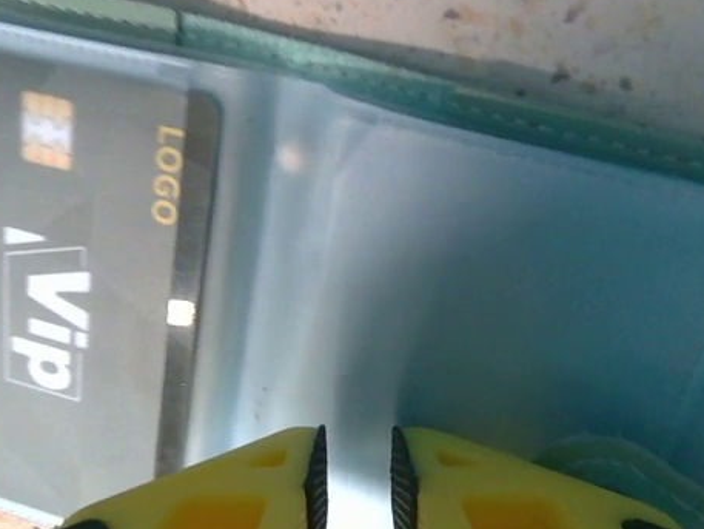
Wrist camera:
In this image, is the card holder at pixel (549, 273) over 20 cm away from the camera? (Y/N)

N

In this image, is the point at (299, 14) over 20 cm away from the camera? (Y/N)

N

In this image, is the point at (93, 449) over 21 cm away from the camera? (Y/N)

N

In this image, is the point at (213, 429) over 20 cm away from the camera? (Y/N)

N

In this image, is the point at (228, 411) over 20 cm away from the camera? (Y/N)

N

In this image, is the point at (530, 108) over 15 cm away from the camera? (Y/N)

N

